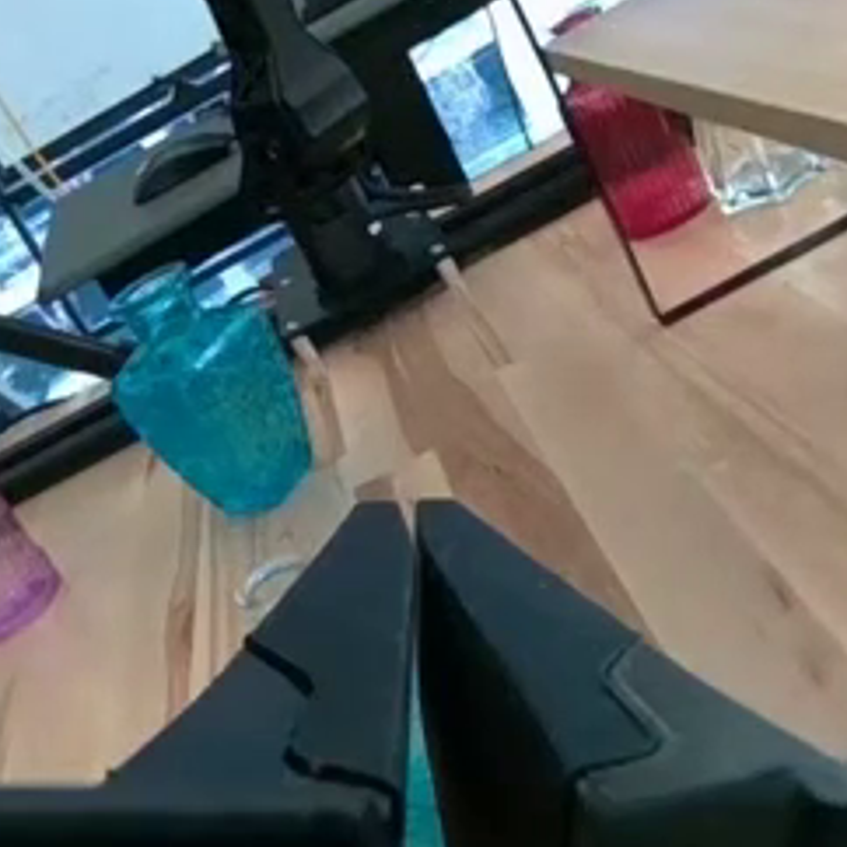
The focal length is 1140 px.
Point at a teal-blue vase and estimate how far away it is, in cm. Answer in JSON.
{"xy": [204, 383], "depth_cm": 55.6}
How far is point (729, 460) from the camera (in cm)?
42.5
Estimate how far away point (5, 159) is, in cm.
343.6
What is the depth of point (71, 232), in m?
1.313
